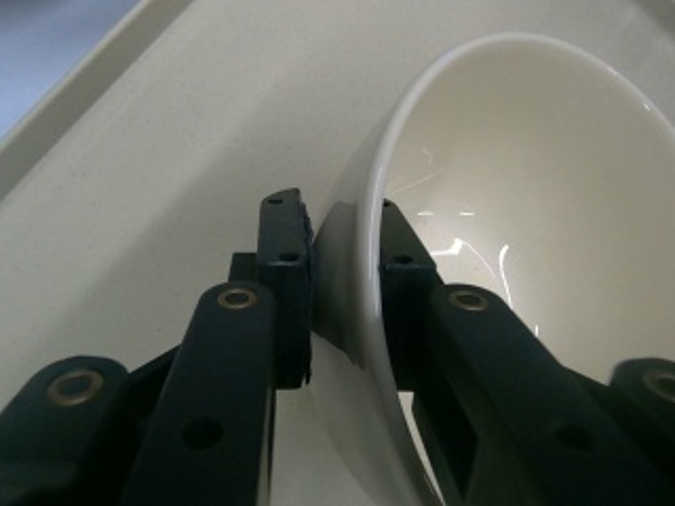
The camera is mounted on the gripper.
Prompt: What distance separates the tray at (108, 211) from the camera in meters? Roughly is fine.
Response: 0.15 metres

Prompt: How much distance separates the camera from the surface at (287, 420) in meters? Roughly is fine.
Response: 0.16 metres

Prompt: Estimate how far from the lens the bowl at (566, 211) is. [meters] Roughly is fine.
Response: 0.14 metres

